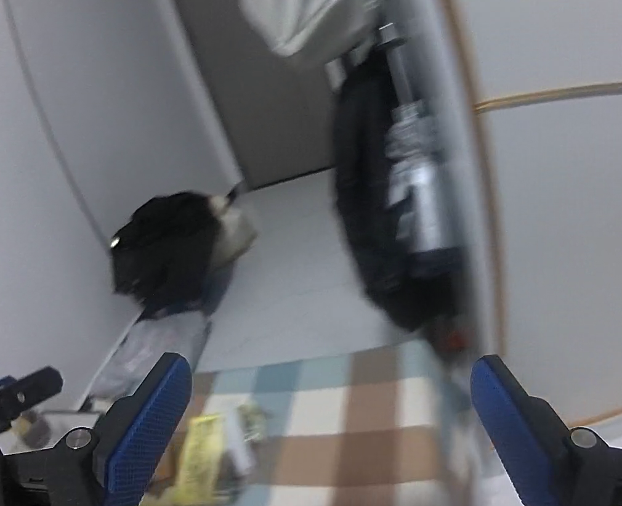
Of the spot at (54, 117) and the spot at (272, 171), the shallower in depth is the spot at (54, 117).
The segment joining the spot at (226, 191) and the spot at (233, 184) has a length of 0.4 feet.
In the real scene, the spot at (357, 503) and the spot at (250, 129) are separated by 8.4 feet, point to point.
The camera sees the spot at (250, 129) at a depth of 8.4 feet.
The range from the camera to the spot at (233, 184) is 9.0 feet.
